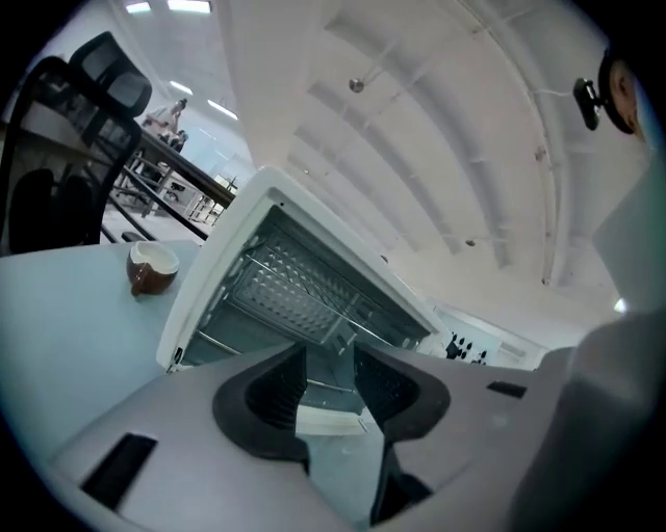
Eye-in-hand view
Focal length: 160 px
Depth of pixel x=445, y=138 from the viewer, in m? The z-distance from the camera to pixel x=445, y=138 is 1.615 metres.
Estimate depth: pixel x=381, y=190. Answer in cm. From the lens, pixel x=381, y=190 is about 370.6 centimetres away.
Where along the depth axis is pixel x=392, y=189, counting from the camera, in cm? From the viewpoint of this photo, pixel x=392, y=189 is 347.1 centimetres away.
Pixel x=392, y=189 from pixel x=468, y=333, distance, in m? The distance from pixel x=392, y=189 to pixel x=468, y=333 is 5.000 metres.
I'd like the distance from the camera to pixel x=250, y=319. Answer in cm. Looking through the camera, pixel x=250, y=319 is about 33.8 centimetres away.
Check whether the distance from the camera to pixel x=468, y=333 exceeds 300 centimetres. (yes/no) yes
